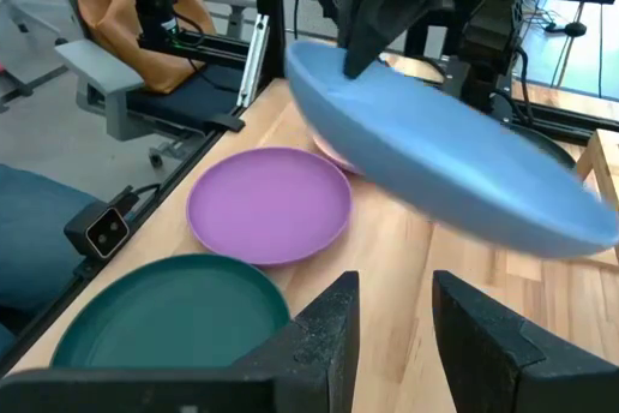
In image terms, the vertical direction the blue plate seen at (426, 133) must move to reach the teal plate seen at (188, 312) is down.
Vertical direction of the teal plate seen at (188, 312) from the purple plate seen at (271, 197) in the frame: down
from the camera's view, the blue plate seen at (426, 133) is, relative to the teal plate seen at (188, 312), on the right.
To place the purple plate seen at (271, 197) at the blue plate seen at (426, 133), the robot would have to move it horizontally to the right in the image.
Along the camera's depth axis, the blue plate seen at (426, 133) relative to the purple plate seen at (271, 197) is closer.
